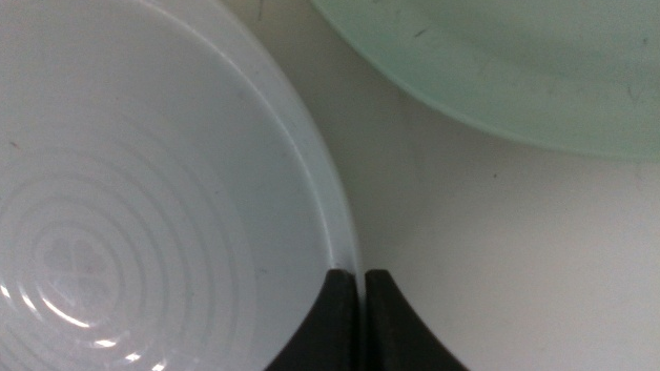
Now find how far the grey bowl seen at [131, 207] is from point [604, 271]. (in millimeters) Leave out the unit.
129
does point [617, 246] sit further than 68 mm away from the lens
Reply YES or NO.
YES
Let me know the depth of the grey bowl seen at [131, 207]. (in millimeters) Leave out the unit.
133
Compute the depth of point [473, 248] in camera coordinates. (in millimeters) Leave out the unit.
130
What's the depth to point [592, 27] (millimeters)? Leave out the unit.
116
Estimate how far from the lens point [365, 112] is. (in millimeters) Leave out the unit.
127
